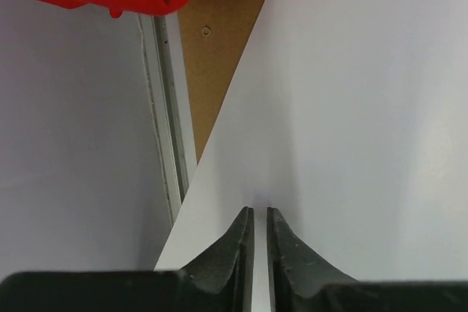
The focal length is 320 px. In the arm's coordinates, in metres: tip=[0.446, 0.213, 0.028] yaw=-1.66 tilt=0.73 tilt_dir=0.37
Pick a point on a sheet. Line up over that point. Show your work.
Sheet: pixel (394, 130)
Spot straight below the gripper: (261, 216)
Error right in the image ≈ 0.053 m
Error up in the image ≈ 0.042 m
Image right, in the arm's axes = (cos(yaw), sin(yaw)) = (cos(-1.66), sin(-1.66)) = (-0.089, -0.996)
Image up, in the arm's axes = (-sin(yaw), cos(yaw)) = (0.996, -0.089)
Move = error right · image right + error up · image up = 0.053 · (-0.089, -0.996) + 0.042 · (0.996, -0.089) = (0.037, -0.057) m
Goal = tip + move = (0.446, 0.213) + (0.037, -0.057) = (0.483, 0.156) m
Distance to move = √(0.037² + (-0.057)²) = 0.068 m
Lined up already (within 0.02 m)? 0.068 ≥ 0.02, so no
